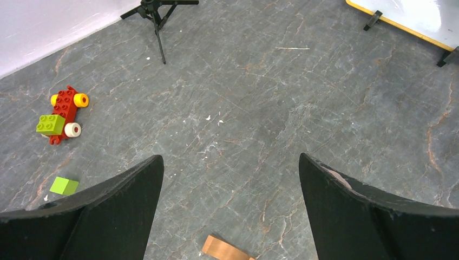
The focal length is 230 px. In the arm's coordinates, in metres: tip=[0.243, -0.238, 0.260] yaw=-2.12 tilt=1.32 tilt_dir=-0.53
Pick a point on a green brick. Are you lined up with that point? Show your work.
Green brick: pixel (50, 127)
Where the gripper would land if it went straight down: (244, 208)
Gap right in the image ≈ -0.328 m
Gap up in the image ≈ 0.130 m
Image right, in the arm's axes = (cos(yaw), sin(yaw)) = (cos(-2.12), sin(-2.12)) = (-0.522, -0.853)
Image up, in the arm's axes = (-sin(yaw), cos(yaw)) = (0.853, -0.522)
Move = gap right × image right + gap up × image up = -0.328 × (-0.522, -0.853) + 0.130 × (0.853, -0.522) = (0.282, 0.212) m
Goal = tip + move = (0.243, -0.238) + (0.282, 0.212) = (0.525, -0.026) m
Distance to move = √(0.282² + 0.212²) = 0.353 m
Lined up (within 0.02 m)? 0.353 ≥ 0.02, so no
